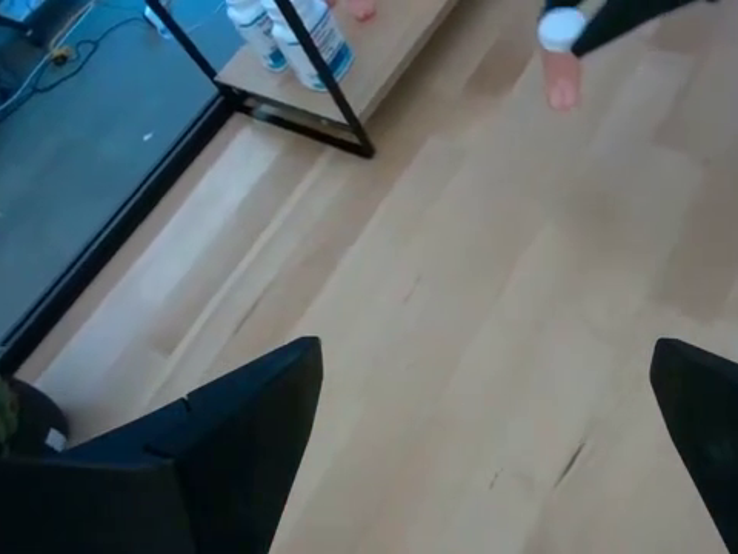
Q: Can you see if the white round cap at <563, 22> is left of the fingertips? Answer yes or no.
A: No
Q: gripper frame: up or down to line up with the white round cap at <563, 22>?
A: Up
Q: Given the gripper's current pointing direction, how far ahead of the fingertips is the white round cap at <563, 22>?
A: 0.226 m
